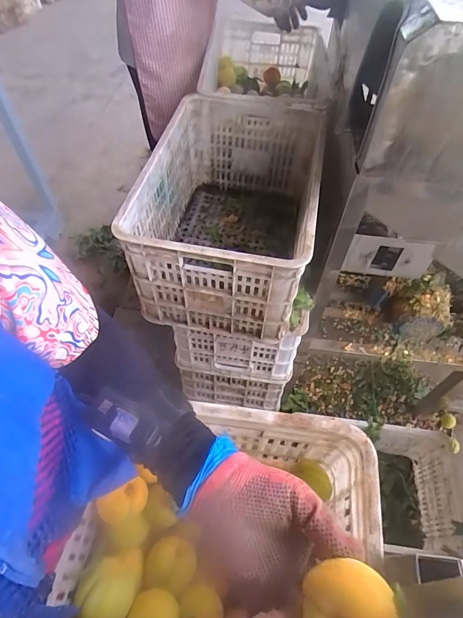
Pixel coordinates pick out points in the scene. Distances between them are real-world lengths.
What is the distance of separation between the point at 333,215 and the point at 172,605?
2.437 ft

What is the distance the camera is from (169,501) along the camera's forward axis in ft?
1.605

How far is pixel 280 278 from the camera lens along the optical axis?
2.118 ft

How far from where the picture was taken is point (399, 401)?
1.486 metres

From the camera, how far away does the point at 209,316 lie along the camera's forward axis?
0.817 m

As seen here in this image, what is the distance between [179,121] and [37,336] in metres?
0.726

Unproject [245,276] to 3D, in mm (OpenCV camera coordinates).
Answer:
(26, -58, 668)

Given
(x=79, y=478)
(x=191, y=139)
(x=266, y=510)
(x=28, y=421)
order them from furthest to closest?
(x=191, y=139), (x=79, y=478), (x=266, y=510), (x=28, y=421)

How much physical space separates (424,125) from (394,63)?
0.107 metres

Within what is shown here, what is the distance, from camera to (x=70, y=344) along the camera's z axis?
12.94 inches

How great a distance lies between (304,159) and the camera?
0.945 meters

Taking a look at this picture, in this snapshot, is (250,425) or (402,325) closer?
(250,425)

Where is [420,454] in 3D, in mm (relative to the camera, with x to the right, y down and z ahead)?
(669, 515, 1293)

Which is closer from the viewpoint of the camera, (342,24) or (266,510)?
(266,510)

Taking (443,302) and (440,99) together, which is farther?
(443,302)

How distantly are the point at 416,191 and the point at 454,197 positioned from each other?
0.224ft

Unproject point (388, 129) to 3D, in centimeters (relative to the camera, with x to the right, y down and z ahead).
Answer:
(25.2, -28.8, 59.6)

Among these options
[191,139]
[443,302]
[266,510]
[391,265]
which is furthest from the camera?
[443,302]

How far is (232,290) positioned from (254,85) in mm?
920

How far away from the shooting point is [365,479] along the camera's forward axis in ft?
1.392

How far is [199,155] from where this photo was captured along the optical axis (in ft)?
3.351

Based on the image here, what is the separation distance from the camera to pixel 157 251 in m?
0.657

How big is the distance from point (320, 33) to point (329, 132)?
1.664 ft
